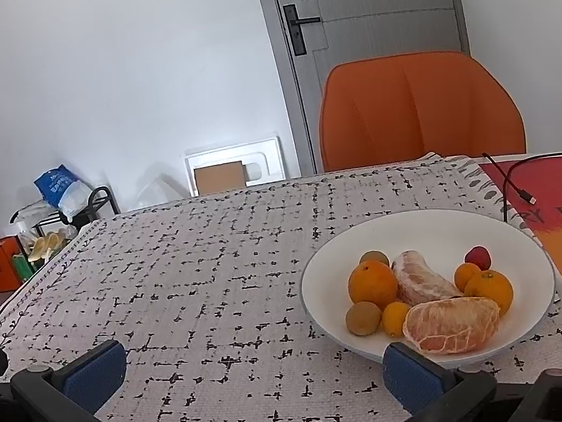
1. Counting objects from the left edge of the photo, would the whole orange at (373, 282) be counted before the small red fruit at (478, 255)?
yes
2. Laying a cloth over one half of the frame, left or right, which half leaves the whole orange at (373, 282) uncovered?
left
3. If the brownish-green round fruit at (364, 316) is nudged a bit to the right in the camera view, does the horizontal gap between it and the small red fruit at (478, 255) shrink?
yes
